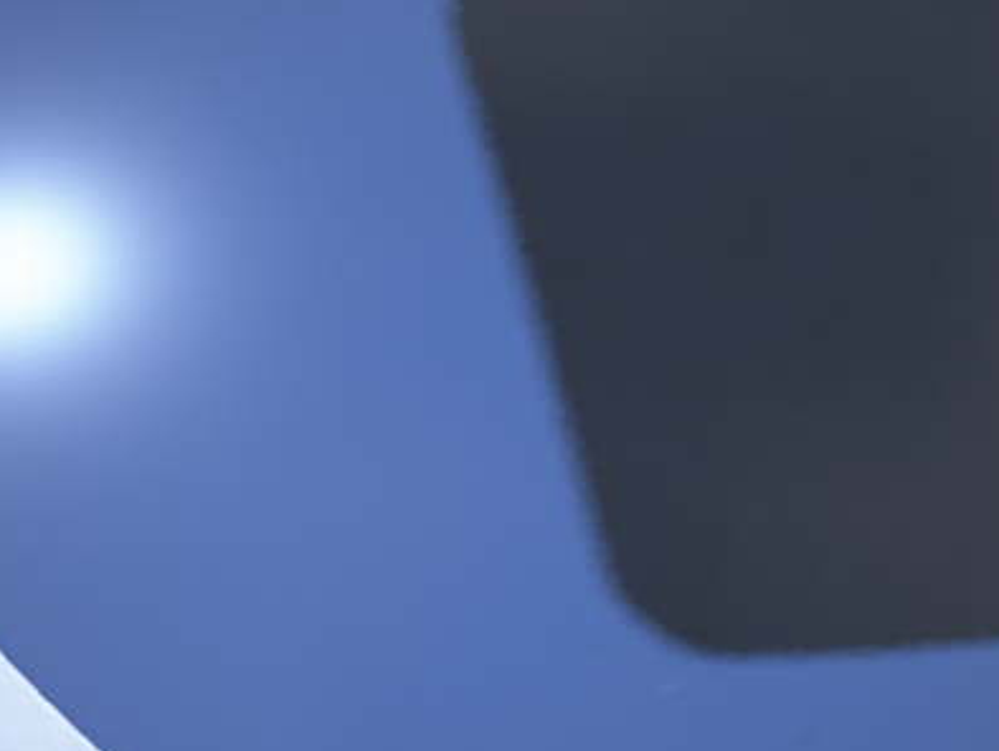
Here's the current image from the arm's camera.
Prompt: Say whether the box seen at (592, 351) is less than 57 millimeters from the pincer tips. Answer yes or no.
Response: no

